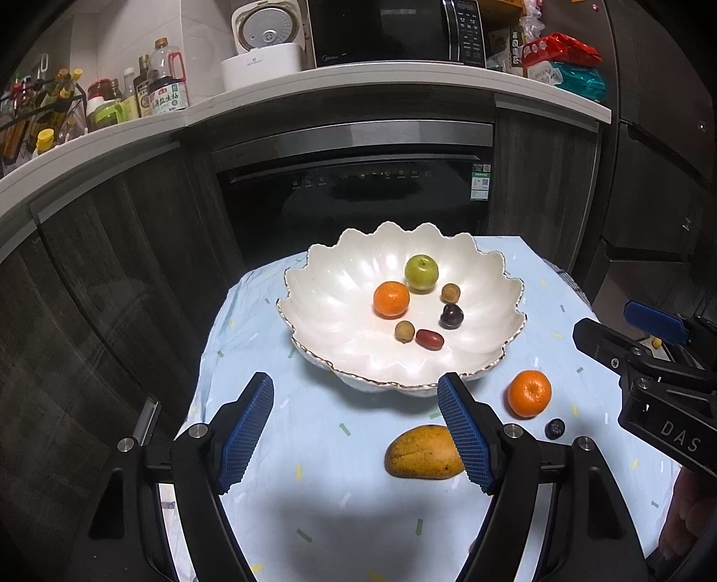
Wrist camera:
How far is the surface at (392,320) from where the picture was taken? About 341 mm.
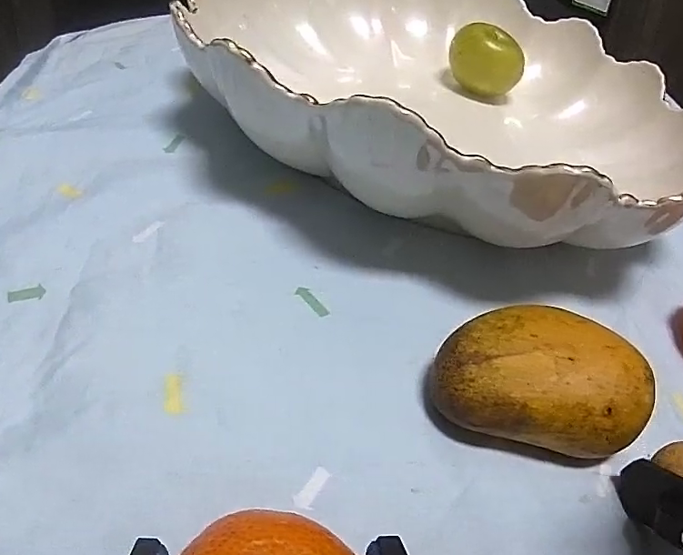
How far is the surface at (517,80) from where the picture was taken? About 326 mm.
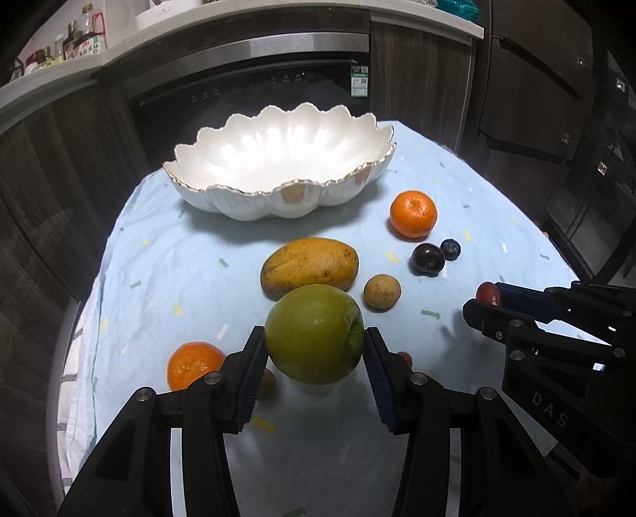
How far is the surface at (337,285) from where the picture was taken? About 174 mm.
